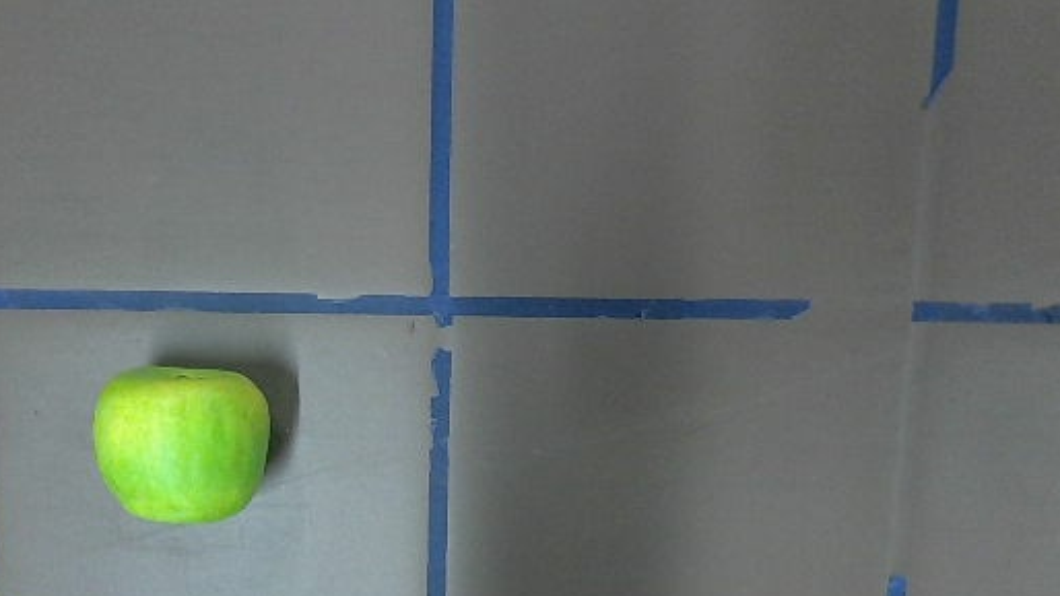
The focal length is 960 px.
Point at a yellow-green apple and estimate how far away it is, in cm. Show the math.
Pixel: (182, 446)
Opposite edges: (93, 444), (269, 444)
Size in pixels = 269 − 93 = 176 px
True size ≈ 7.9 cm
Distance = focal length × true size / size in pixels = 960 × 7.9 / 176 = 43.1 cm
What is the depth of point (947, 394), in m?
0.485
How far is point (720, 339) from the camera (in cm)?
48.4
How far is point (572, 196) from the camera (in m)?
0.477
